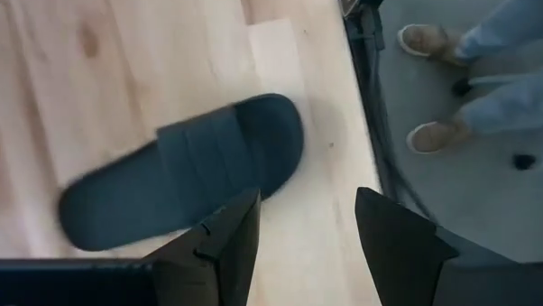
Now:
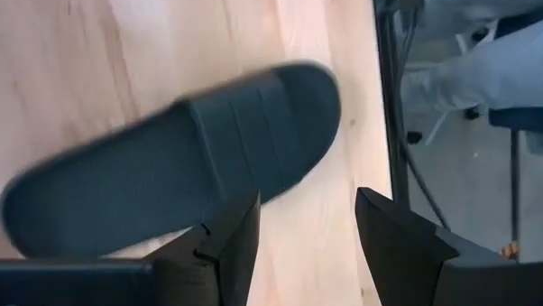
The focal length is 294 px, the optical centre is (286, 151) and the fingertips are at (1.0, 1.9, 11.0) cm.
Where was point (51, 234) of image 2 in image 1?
[86, 229]
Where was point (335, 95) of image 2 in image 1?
[297, 119]
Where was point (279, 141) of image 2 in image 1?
[233, 160]
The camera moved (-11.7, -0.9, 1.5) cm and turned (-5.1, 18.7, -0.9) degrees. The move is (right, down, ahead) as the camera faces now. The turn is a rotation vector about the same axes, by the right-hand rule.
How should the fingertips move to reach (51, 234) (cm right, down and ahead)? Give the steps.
In image 1: (86, 229)
Lens distortion: small
Corrected for the turn = (86, 229) rotated by (5.1, -18.7, 0.9) degrees = (-96, 219)
Shift in x = -96 - 51 = -147 px
Pixels from centre = -96 - 286 = -382 px
Depth = (focal length · move right - pixels from centre · move ahead) / shift = (294 · (-11.7) - (-382) · 1.5) / (-147) = (-3439.8 - (-573)) / (-147) = -2866.8 / (-147) = 19.5 cm
Right of the camera ≈ -15.9 cm
Down from the camera ≈ 5.6 cm
From the fingertips = (right, down, depth) - fingertips = (-15.9, 5.6, 19.5) - (1.0, 1.9, 11.0) = (-16.9, 3.7, 8.5) cm
Between the fingers? no
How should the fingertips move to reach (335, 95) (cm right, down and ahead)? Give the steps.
In image 1: (297, 119)
Lens distortion: small
Corrected for the turn = (297, 119) rotated by (5.1, -18.7, 0.9) degrees = (199, 89)
Shift in x = 199 - 335 = -136 px
Pixels from centre = 199 - 286 = -87 px
Depth = (focal length · move right - pixels from centre · move ahead) / shift = (294 · (-11.7) - (-87) · 1.5) / (-136) = (-3439.8 - (-130.5)) / (-136) = -3309.3 / (-136) = 24.3 cm
Right of the camera = (x - centre x) · depth / focal length = (335 - 286) · 24.3 / 294 = 4.0 cm
Down from the camera = (y - centre y) · depth / focal length = (95 - 151) · 24.3 / 294 = -4.6 cm
From the fingertips = (right, down, depth) - fingertips = (4.0, -4.6, 24.3) - (1.0, 1.9, 11.0) = (3.0, -6.5, 13.3) cm
Between the fingers? no
